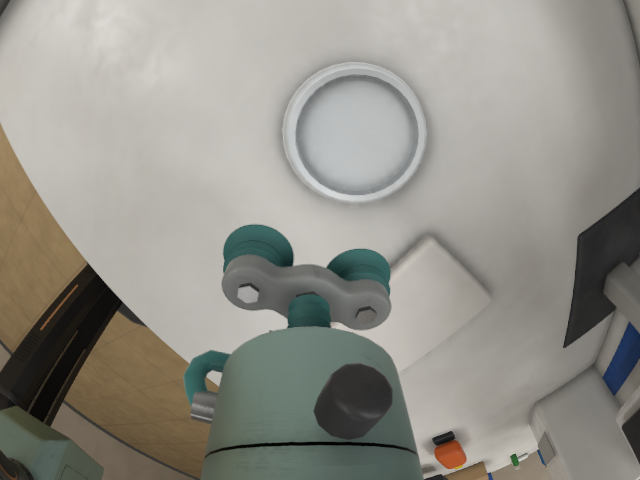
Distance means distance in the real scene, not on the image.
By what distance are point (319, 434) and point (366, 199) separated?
0.778ft

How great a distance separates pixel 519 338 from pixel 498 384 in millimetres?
163

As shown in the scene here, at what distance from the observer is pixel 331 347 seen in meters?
0.061

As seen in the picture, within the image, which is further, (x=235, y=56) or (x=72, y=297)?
(x=72, y=297)

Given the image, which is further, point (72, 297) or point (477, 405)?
point (72, 297)

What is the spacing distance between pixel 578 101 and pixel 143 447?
4671mm

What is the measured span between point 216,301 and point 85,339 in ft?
2.399

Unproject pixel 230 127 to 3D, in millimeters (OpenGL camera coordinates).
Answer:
(-83, 105, -245)

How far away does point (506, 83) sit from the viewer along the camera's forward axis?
22.3 centimetres

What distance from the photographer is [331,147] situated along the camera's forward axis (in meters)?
0.251

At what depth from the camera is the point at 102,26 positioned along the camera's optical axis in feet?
0.580

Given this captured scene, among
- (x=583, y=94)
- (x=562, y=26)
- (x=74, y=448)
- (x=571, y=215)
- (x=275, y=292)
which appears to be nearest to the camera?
(x=275, y=292)

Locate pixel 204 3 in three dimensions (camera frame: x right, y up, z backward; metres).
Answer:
(-0.104, 0.214, -0.184)

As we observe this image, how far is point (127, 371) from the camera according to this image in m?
1.678

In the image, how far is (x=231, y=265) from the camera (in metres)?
0.106

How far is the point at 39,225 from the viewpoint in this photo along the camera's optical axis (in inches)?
42.44

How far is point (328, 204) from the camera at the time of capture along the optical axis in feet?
0.940

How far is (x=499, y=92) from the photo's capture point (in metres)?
0.228

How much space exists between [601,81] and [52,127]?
692 millimetres

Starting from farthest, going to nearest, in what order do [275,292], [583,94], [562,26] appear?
1. [583,94]
2. [562,26]
3. [275,292]

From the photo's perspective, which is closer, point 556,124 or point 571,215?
point 556,124

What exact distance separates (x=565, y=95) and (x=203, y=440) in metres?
3.348

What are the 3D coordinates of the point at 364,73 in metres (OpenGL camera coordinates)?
(0.037, 0.138, -0.210)
